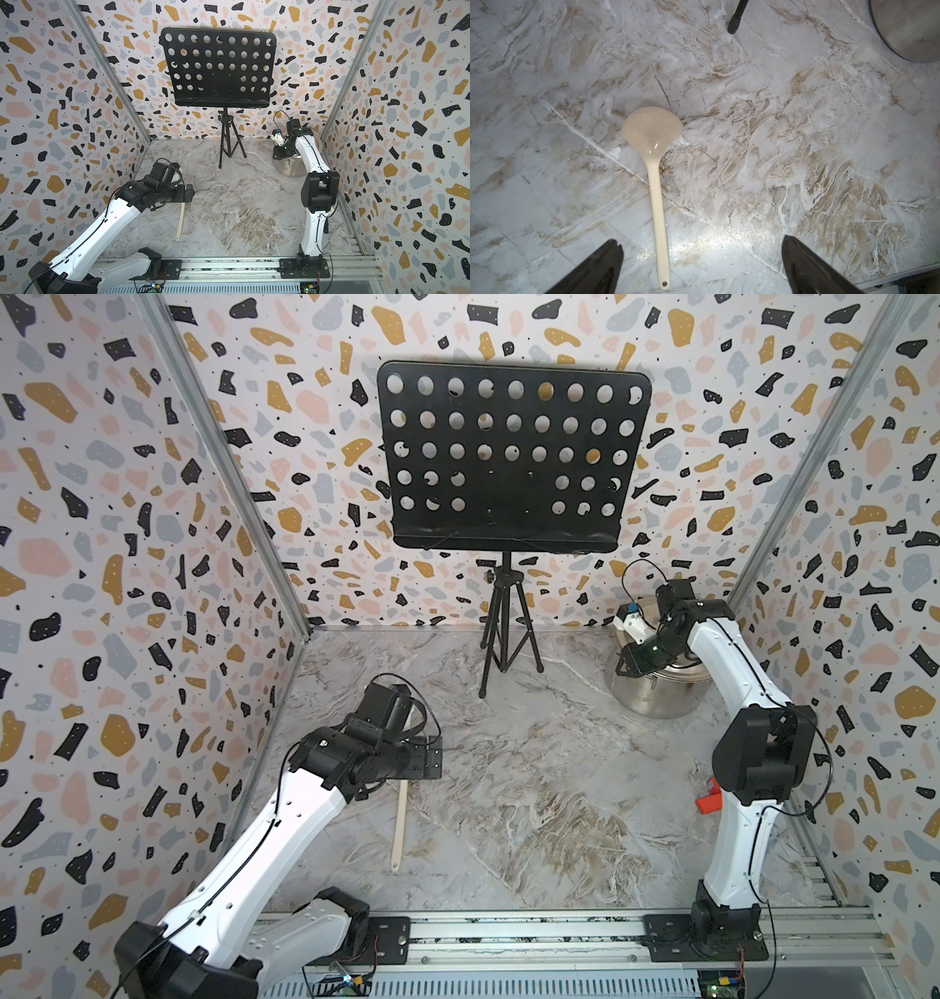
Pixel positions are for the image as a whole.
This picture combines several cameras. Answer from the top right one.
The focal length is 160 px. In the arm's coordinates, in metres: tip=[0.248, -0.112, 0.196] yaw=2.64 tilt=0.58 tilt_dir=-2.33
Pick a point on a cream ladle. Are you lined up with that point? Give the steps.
Cream ladle: at (657, 193)
Spot straight below the gripper: (684, 196)
Gap right in the picture: about -0.042 m
Gap up in the picture: about 0.009 m
Picture right, in the arm's axes = (cos(yaw), sin(yaw)) = (cos(2.64), sin(2.64)) = (-0.877, 0.481)
Picture up, in the arm's axes = (-sin(yaw), cos(yaw)) = (-0.481, -0.877)
Move = gap right * picture right + gap up * picture up = -0.042 * (-0.877, 0.481) + 0.009 * (-0.481, -0.877) = (0.033, -0.028) m
Target = tip + move = (0.248, -0.112) + (0.033, -0.028) = (0.281, -0.140) m
Distance to move = sqrt(0.033^2 + (-0.028)^2) = 0.043 m
Lined up (within 0.02 m)? 0.043 >= 0.02, so no
